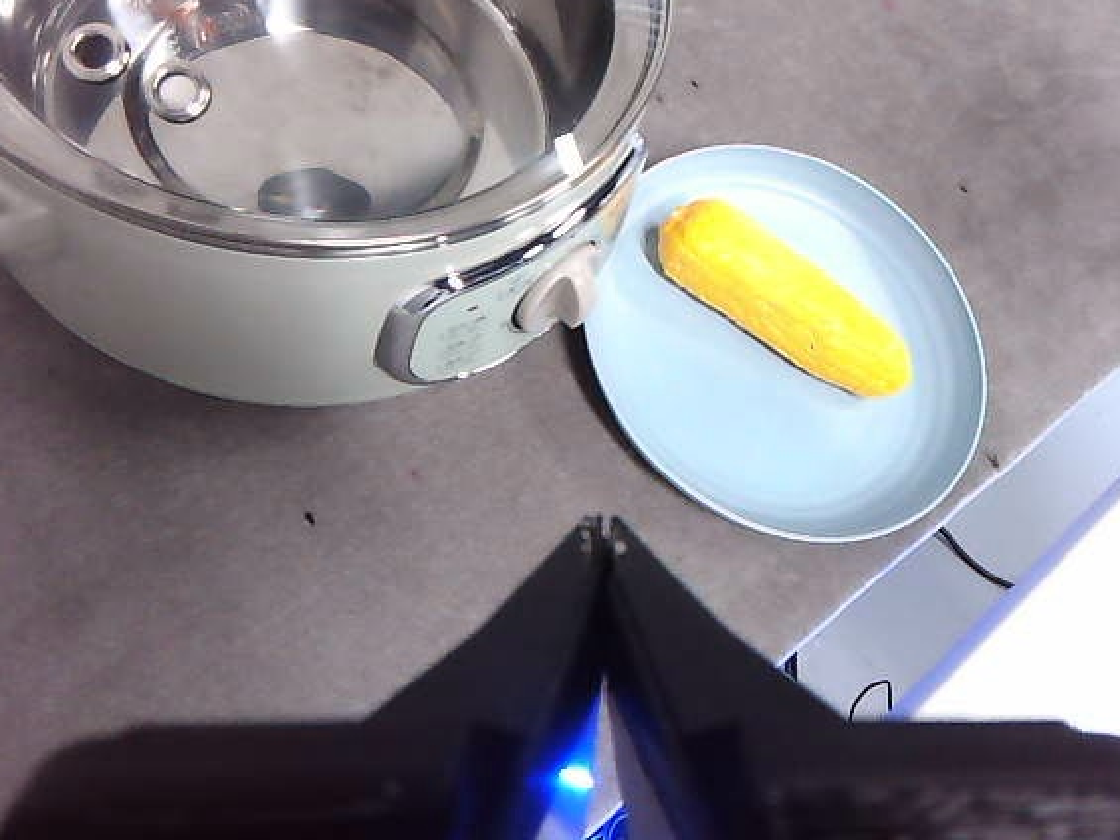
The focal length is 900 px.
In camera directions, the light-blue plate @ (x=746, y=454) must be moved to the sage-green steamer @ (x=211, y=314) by 0.18m left, 0.06m up and 0.13m back.
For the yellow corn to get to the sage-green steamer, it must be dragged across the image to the left.
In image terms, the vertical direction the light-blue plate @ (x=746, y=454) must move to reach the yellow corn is up.
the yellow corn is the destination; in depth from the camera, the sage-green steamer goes farther
